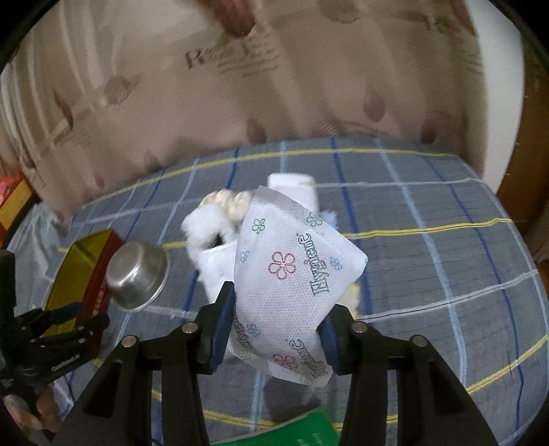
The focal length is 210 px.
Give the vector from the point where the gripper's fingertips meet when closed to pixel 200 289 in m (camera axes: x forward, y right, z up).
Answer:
(0.120, -0.094, -0.035)

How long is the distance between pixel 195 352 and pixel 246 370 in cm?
14.1

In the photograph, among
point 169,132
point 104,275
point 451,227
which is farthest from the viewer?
point 169,132

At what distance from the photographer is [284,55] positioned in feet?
0.947

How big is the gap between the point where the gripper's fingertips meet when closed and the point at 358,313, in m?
0.116

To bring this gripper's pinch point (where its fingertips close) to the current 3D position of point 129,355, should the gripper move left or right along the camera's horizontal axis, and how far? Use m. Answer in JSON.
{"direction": "left", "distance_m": 0.053}

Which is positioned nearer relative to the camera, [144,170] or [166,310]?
[166,310]

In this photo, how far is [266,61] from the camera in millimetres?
285

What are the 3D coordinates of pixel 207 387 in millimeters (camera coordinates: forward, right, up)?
(163, -66, -156)

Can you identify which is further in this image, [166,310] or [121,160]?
[121,160]

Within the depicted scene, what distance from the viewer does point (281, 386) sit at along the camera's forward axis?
0.157 meters

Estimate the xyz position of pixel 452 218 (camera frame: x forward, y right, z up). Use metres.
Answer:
(0.238, 0.274, 0.023)

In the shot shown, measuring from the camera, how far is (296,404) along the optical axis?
14.2 cm

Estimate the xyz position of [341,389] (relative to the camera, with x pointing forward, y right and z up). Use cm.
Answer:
(14.3, 6.1, -14.0)

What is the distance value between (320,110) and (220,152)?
0.802ft

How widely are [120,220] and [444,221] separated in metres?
0.644

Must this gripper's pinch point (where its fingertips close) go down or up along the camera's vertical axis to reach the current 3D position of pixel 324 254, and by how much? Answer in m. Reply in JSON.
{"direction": "up", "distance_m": 0.027}

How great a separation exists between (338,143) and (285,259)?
392 millimetres

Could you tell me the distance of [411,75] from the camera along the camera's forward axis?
0.280m

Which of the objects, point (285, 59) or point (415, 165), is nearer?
point (285, 59)

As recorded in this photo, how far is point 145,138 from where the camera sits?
16.66 inches

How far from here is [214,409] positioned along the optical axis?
146 mm

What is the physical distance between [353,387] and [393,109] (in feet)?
1.660

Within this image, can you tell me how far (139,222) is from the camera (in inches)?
15.06

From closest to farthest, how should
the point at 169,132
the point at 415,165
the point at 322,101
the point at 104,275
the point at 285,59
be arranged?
the point at 104,275, the point at 285,59, the point at 415,165, the point at 322,101, the point at 169,132

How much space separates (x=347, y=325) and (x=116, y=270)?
31.2 cm

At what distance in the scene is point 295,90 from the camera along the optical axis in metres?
0.348
